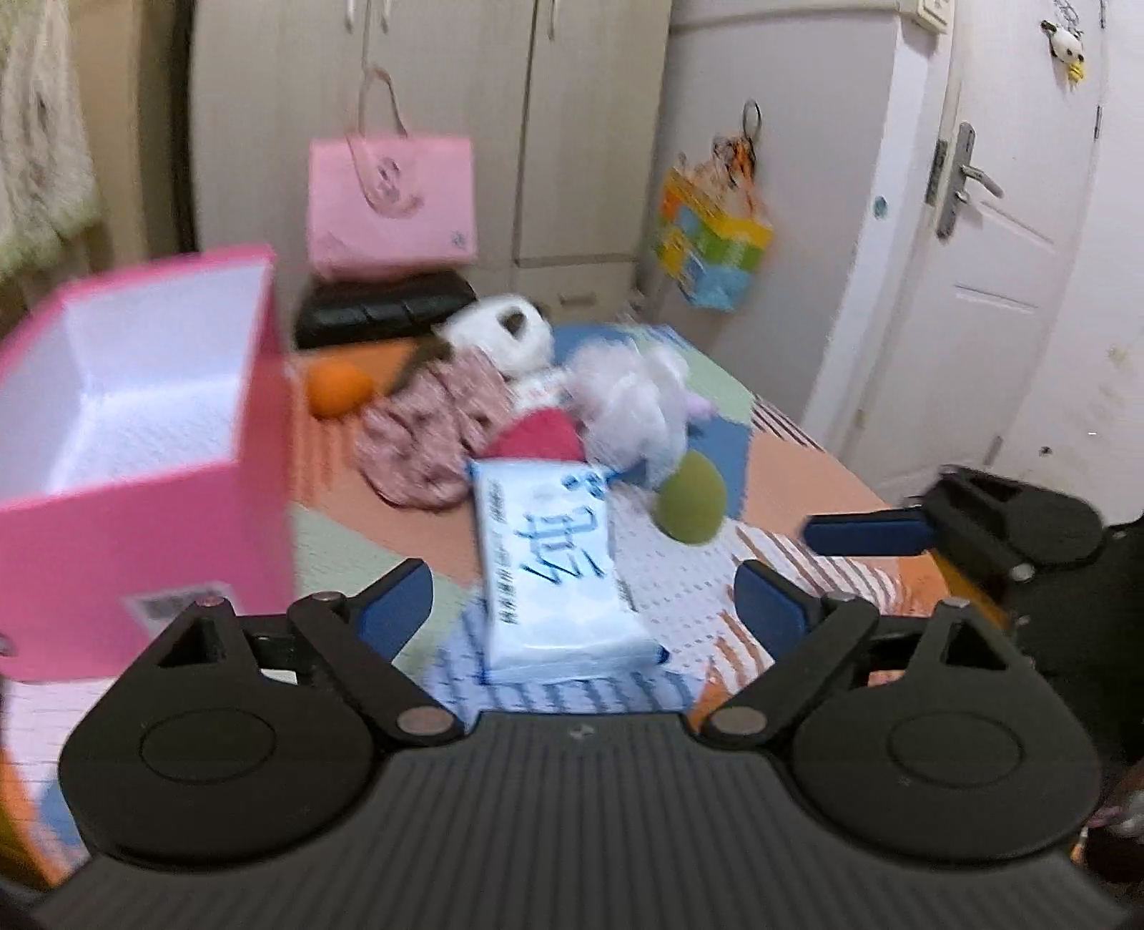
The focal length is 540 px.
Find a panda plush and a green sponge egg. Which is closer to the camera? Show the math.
Panda plush: at (501, 337), depth ≈ 36.0 cm
Green sponge egg: at (691, 501), depth ≈ 29.4 cm
Compare the depths: 29.4 < 36.0
Closer: green sponge egg
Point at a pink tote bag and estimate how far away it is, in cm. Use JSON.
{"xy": [394, 201], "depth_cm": 87.6}
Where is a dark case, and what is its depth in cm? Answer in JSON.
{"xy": [387, 308], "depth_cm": 89.4}
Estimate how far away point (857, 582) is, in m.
0.285
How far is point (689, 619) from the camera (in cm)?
25.6
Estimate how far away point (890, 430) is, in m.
0.995
